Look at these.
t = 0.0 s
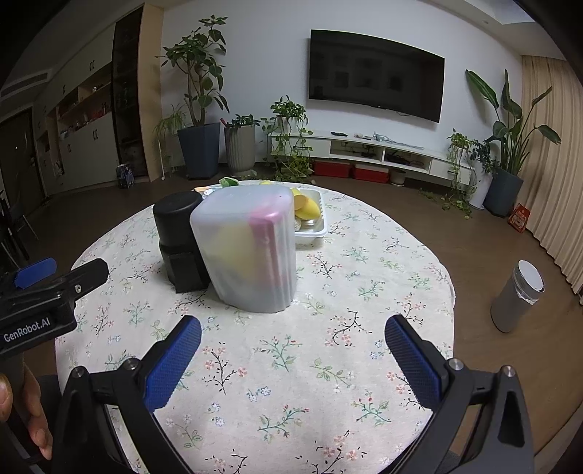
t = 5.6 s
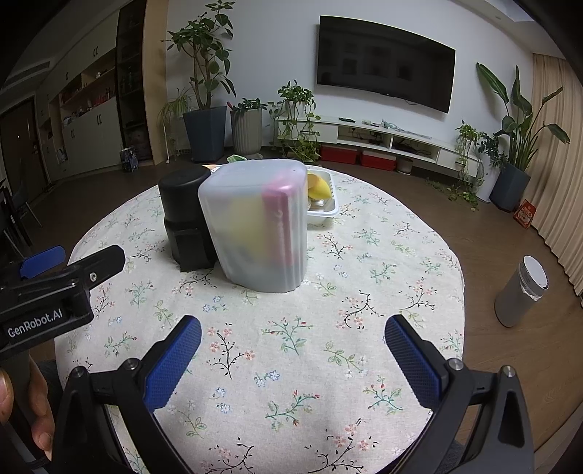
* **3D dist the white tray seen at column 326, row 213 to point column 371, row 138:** 1.939 m
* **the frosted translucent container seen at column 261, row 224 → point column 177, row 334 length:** 0.132 m
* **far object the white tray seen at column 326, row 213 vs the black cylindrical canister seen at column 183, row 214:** the white tray
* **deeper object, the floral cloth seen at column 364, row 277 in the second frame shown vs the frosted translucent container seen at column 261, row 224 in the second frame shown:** the floral cloth
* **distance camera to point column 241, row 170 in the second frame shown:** 0.217 m
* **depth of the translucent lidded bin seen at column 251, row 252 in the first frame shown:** 0.209 m
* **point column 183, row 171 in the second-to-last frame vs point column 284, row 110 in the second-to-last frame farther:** point column 183, row 171 in the second-to-last frame
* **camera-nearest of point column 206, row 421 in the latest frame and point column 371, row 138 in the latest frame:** point column 206, row 421 in the latest frame
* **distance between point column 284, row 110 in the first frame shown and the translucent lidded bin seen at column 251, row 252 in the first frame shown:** 1.826 m
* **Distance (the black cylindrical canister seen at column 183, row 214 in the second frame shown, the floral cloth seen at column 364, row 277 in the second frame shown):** 0.229 m
